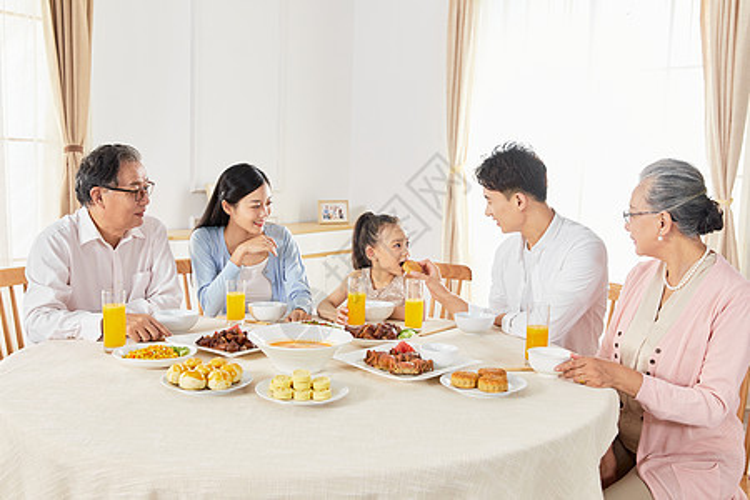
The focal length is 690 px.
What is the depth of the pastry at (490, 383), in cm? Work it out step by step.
Edge pixels: (477, 384), (508, 384)
True size ≈ 7.8 cm
Size in pixels = 508 - 477 = 31 px
Distance from the camera = focal length * true size / size in pixels = 690 * 7.8 / 31 = 173.6 cm
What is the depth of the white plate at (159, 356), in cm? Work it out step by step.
Edge pixels: (113, 357), (197, 348)
True size ≈ 22.6 cm
Size in pixels = sqrt((197 - 113)^2 + (357 - 348)^2) = 84 px
Distance from the camera = focal length * true size / size in pixels = 690 * 22.6 / 84 = 185.6 cm
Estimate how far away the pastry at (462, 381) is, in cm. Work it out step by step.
Edge pixels: (450, 378), (477, 381)
True size ≈ 6.8 cm
Size in pixels = sqrt((477 - 450)^2 + (381 - 378)^2) = 27 px
Distance from the camera = focal length * true size / size in pixels = 690 * 6.8 / 27 = 173.8 cm
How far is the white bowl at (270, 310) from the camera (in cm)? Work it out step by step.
Edge pixels: (248, 311), (287, 311)
True size ≈ 13.4 cm
Size in pixels = 287 - 248 = 39 px
Distance from the camera = focal length * true size / size in pixels = 690 * 13.4 / 39 = 237.1 cm
